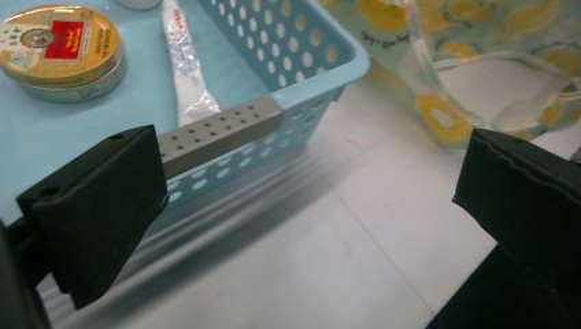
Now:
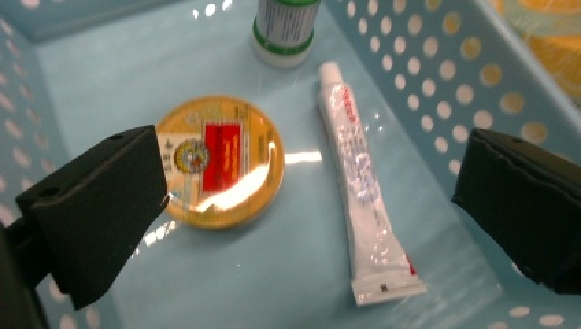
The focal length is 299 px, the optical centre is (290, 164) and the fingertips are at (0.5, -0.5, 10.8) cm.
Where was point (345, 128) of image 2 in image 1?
[175, 31]
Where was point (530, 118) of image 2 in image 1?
out of view
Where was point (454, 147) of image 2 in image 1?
[260, 45]
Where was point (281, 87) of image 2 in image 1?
[135, 19]
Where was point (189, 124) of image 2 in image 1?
[39, 19]
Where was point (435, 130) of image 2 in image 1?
[246, 36]
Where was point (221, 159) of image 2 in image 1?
[64, 40]
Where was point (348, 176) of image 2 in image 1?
[173, 57]
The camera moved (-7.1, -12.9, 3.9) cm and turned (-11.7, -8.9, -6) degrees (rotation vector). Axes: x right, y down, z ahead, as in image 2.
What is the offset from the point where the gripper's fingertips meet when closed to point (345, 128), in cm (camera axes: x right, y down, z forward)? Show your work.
Match in image 1: (175, 31)
Lens distortion: small
Without the rotation = (175, 31) rotated by (11.7, 8.9, 6) degrees = (234, -52)
Parallax in y = -52 - 128 = -180 px
Pixels from centre = -52 - 164 = -216 px
Depth = (focal length * move down - pixels from centre * move ahead) / parallax = (299 * (-12.9) - (-216) * 3.9) / (-180) = (-3857.1 - (-842.4)) / (-180) = -3014.7 / (-180) = 16.7 cm
Right of the camera = (x - centre x) * depth / focal length = (345 - 290) * 16.7 / 299 = 3.1 cm
Down from the camera = (y - centre y) * depth / focal length = (128 - 164) * 16.7 / 299 = -2.0 cm
Offset = (right, down, depth) - fingertips = (3.1, -2.0, 16.7) - (0.5, -0.5, 10.8) = (2.6, -1.5, 5.9) cm
Between the fingers? no
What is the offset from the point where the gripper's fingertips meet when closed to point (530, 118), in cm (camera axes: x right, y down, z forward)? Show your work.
Match in image 1: out of view, so can't triangulate
Depth: about 12.0 cm
Right of the camera: about 9.8 cm
Down from the camera: about -1.9 cm
Offset = (right, down, depth) - fingertips = (9.8, -1.9, 12.0) - (0.5, -0.5, 10.8) = (9.3, -1.4, 1.2) cm
Between the fingers? no
